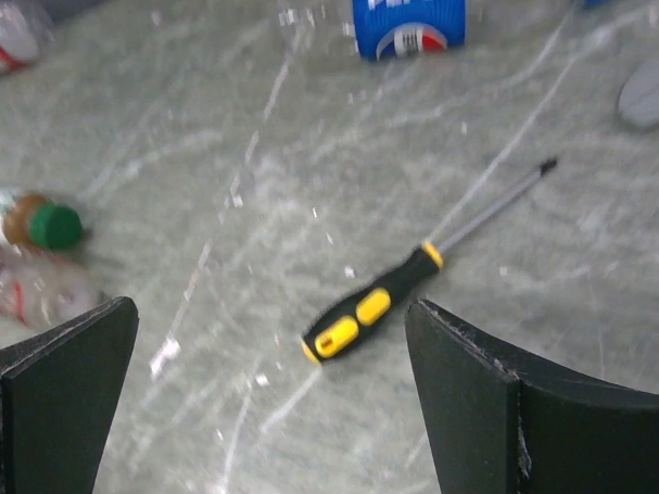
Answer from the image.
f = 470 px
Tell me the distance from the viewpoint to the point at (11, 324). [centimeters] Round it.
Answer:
40 cm
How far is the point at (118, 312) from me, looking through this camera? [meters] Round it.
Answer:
0.13 m
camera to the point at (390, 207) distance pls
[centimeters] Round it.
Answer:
34 cm
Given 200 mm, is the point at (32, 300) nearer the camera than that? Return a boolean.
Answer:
False
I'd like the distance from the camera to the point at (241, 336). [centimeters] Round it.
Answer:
33 cm
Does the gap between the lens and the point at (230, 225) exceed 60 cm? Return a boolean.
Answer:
False
